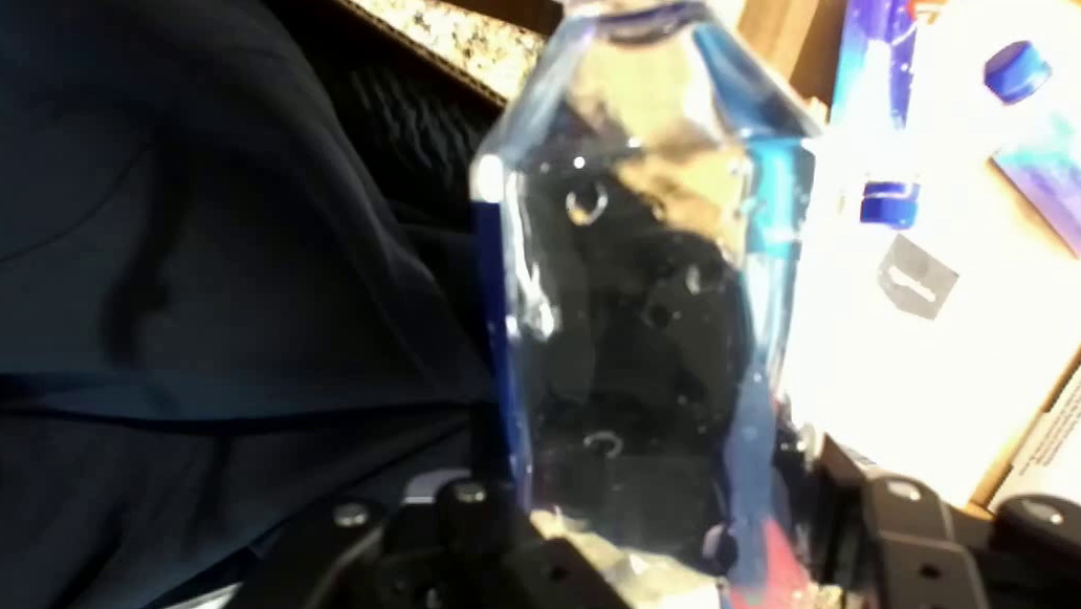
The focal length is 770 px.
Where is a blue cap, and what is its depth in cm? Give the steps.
Location: (1017, 71)
Edge pixels: (998, 50), (1031, 95)
Apparent size = sqrt((1031 - 998)^2 + (95 - 50)^2) = 56 px
True size ≈ 3.2 cm
Depth = focal length * true size / apparent size = 770 * 3.2 / 56 = 44.0 cm
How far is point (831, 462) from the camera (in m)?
0.14
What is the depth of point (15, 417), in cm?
33.8
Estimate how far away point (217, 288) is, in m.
0.31
